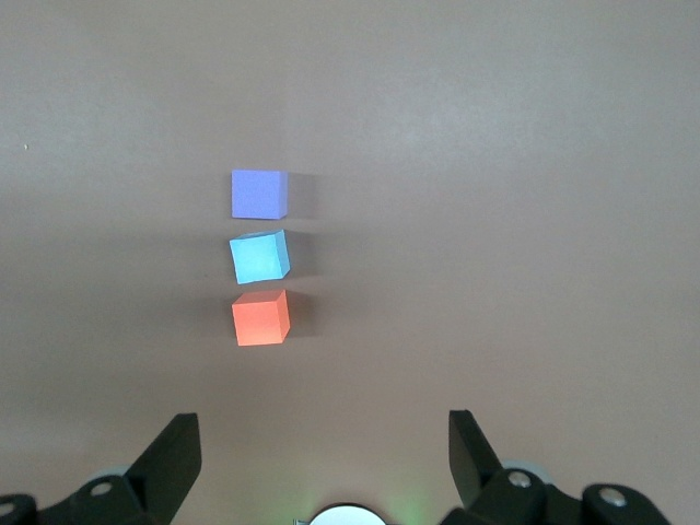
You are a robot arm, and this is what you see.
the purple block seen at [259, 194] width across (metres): 0.072
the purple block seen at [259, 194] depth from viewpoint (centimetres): 53.8
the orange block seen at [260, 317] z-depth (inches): 22.6
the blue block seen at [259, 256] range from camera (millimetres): 551
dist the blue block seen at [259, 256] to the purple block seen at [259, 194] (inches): 3.2
